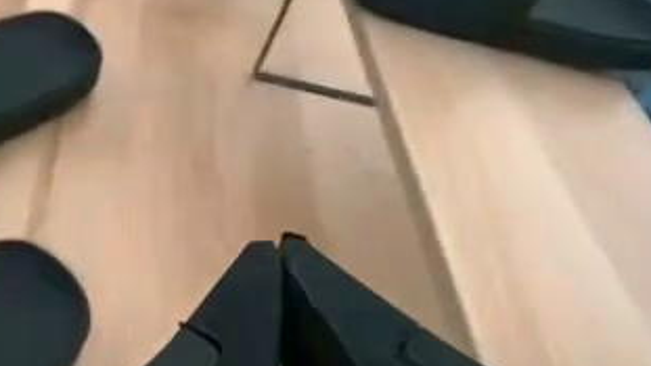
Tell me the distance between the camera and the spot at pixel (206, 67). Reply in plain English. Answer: In this image, the depth of the spot at pixel (206, 67) is roughly 53.5 cm.
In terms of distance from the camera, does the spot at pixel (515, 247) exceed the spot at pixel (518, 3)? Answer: No.
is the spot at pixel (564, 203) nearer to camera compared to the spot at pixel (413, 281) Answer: Yes.
